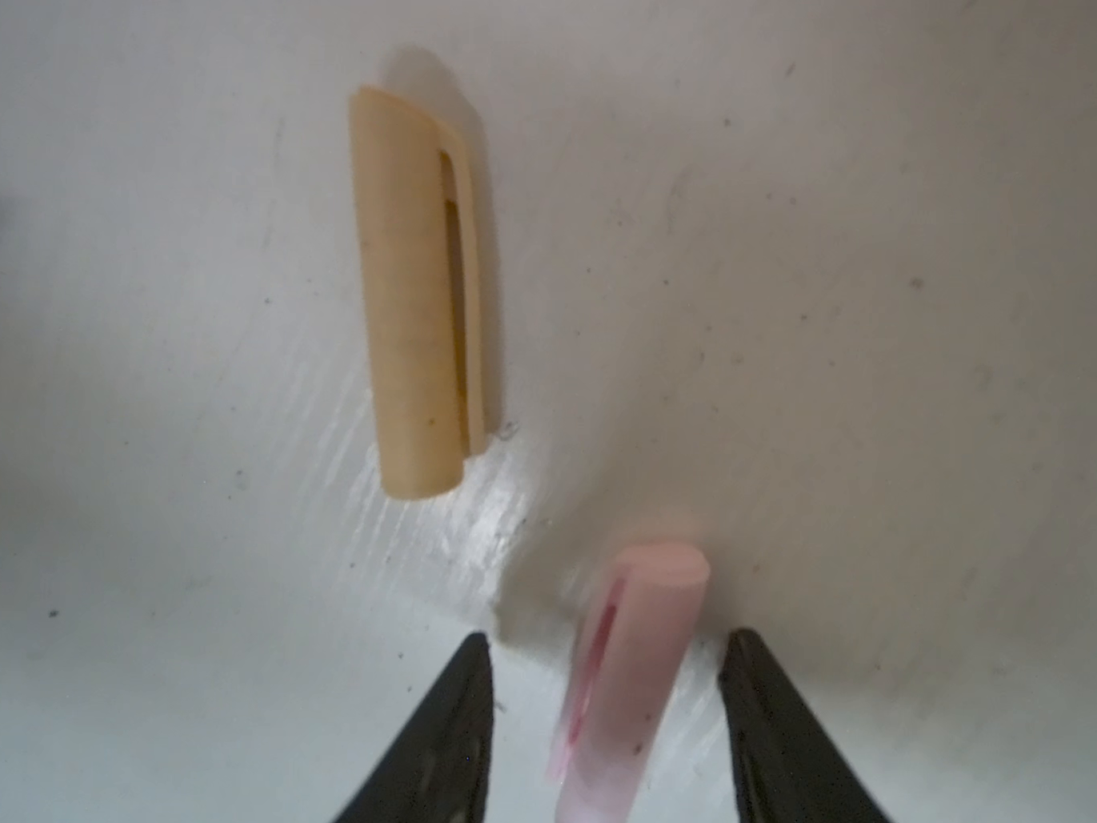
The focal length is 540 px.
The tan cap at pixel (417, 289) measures 1.8 cm across.
